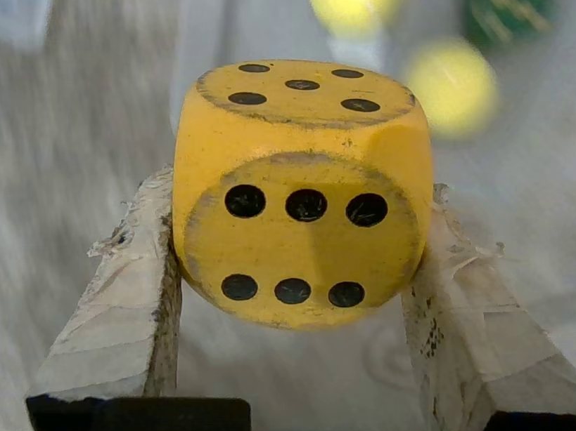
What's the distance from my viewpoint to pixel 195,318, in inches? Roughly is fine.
21in.
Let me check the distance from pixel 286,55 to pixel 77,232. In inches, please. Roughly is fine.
12in.
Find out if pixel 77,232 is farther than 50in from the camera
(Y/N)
N.
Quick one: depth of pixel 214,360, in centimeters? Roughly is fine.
55cm.
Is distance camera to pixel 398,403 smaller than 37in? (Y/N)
Y.
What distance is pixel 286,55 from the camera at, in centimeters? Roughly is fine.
41cm.
